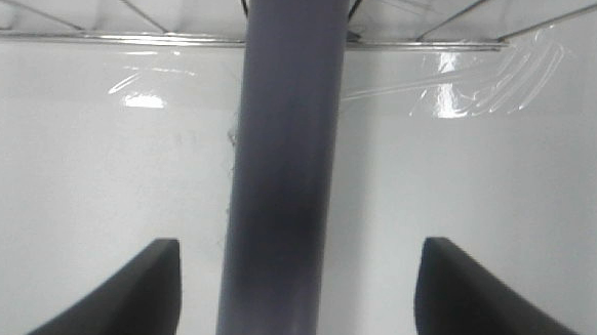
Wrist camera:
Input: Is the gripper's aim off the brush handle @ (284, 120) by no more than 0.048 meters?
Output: yes
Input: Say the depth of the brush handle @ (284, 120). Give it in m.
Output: The camera sees the brush handle @ (284, 120) at a depth of 0.150 meters.
